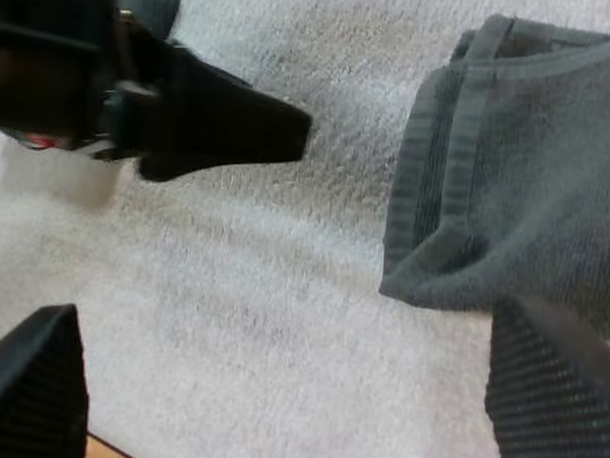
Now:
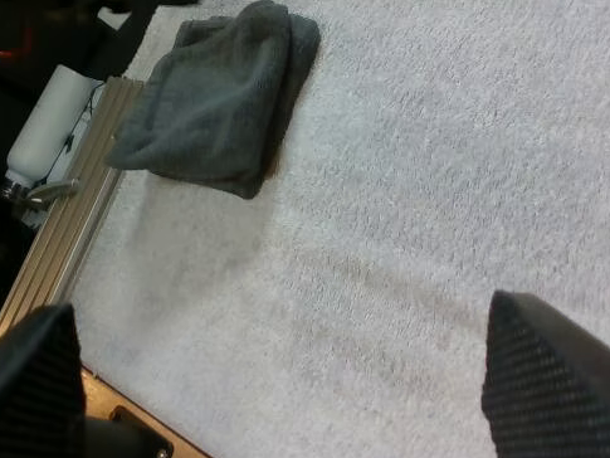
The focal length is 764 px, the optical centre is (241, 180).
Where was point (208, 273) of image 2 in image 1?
[71, 240]
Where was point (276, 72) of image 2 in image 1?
hidden
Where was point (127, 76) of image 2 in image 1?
out of view
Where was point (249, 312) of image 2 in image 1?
[114, 277]
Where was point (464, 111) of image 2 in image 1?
[321, 69]
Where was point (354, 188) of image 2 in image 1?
hidden
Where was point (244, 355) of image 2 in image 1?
[109, 321]
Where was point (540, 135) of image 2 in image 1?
[390, 90]
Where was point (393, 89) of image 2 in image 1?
[253, 48]
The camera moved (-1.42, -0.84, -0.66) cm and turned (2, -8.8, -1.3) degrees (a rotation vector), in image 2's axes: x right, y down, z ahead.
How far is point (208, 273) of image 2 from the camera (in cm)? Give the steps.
In image 1: (71, 240)
Lens distortion: small
Without the rotation = (71, 240) rotated by (-2, 8.8, 1.3) degrees = (189, 263)
Disparity in x = 189 - 208 = -19 px
Pixels from centre = 189 - 241 = -52 px
Depth = (focal length · move right - pixels from centre · move ahead) / disparity = (764 · (-1.42) - (-52) · (-0.66)) / (-19) = (-1084.88 - 34.32) / (-19) = -1119.2 / (-19) = 58.9 cm
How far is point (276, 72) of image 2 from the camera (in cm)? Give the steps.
In image 1: hidden, so can't triangulate
Depth ≈ 59.1 cm
